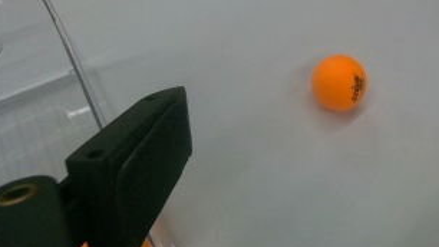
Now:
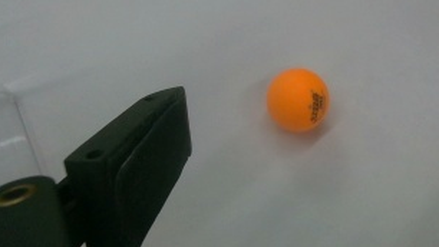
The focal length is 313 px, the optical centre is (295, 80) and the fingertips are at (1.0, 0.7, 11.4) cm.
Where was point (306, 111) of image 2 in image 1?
[348, 91]
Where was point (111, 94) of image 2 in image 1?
[165, 74]
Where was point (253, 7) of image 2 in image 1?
[291, 1]
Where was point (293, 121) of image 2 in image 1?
[334, 101]
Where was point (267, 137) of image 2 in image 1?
[310, 114]
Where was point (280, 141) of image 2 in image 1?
[321, 118]
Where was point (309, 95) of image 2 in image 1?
[351, 78]
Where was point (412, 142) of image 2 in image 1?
[437, 125]
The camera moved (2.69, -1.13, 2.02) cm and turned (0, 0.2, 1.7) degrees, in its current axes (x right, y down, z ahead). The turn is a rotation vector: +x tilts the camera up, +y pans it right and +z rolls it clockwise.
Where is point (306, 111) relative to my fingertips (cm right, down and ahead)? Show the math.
Match in image 1: (348, 91)
Lens distortion: small
Corrected for the turn = (348, 91) rotated by (0, -0.2, -1.7) degrees = (347, 89)
Parallax in x = 347 - 306 = 41 px
Pixels from centre = 347 - 295 = 52 px
Depth = (focal length * move right - pixels from centre * move ahead) / parallax = (313 * 2.69 - 52 * 2.02) / 41 = (841.97 - 105.04) / 41 = 736.93 / 41 = 18.0 cm
Right of the camera = (x - centre x) * depth / focal length = (306 - 295) * 18.0 / 313 = 0.6 cm
Down from the camera = (y - centre y) * depth / focal length = (111 - 80) * 18.0 / 313 = 1.8 cm
Offset = (right, down, depth) - fingertips = (0.6, 1.8, 18.0) - (1.0, 0.7, 11.4) = (-0.4, 1.1, 6.6) cm
If I closed now, would that point be between the fingertips? no
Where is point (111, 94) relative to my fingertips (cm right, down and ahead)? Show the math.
Match in image 1: (165, 74)
Lens distortion: small
Corrected for the turn = (165, 74) rotated by (0, -0.2, -1.7) degrees = (164, 78)
Parallax in x = 164 - 111 = 53 px
Pixels from centre = 164 - 295 = -131 px
Depth = (focal length * move right - pixels from centre * move ahead) / parallax = (313 * 2.69 - (-131) * 2.02) / 53 = (841.97 - (-264.62)) / 53 = 1106.59 / 53 = 20.9 cm
Right of the camera ~ -12.5 cm
Down from the camera ~ 0.9 cm
Offset = (right, down, depth) - fingertips = (-12.5, 0.9, 20.9) - (1.0, 0.7, 11.4) = (-13.5, 0.2, 9.5) cm
If I closed now, would that point be between the fingertips? no
